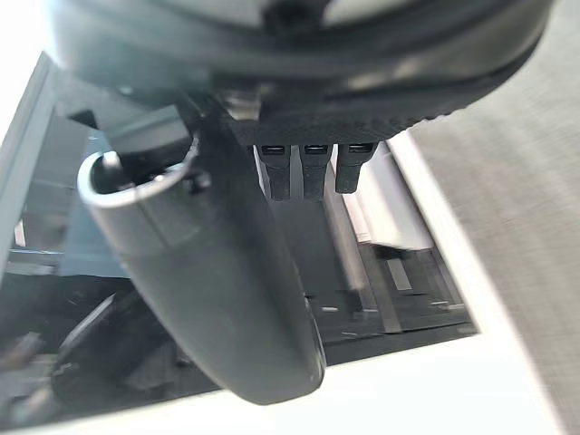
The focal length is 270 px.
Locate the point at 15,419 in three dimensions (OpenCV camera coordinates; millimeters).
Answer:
(-146, 104, 139)

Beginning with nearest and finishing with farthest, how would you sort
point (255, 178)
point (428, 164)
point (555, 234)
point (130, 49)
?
point (130, 49), point (255, 178), point (555, 234), point (428, 164)

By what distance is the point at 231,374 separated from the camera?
0.07 meters

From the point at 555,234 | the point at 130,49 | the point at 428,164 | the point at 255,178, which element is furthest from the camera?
the point at 428,164

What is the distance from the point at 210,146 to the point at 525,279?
2.199 ft

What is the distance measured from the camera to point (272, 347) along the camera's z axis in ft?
0.23

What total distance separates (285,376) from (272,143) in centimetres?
6.7

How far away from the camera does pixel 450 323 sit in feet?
1.34

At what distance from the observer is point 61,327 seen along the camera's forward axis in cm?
16.7

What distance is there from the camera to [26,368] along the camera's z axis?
5.93 inches

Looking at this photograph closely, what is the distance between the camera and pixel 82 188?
4.7cm

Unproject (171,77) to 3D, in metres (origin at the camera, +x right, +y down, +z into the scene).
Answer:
(-0.020, -0.024, 0.046)

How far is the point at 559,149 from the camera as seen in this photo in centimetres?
51.0

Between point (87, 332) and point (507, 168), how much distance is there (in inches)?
28.54

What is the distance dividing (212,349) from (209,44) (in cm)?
6.2

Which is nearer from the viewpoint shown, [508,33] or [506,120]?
[508,33]

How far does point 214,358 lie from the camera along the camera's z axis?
67 mm

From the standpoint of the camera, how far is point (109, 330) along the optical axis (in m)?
0.18

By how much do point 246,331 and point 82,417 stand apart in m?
0.17

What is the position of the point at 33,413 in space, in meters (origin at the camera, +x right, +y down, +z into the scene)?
(-0.140, 0.103, 0.144)

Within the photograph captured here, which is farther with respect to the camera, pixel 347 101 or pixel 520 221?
pixel 520 221

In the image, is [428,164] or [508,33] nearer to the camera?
[508,33]
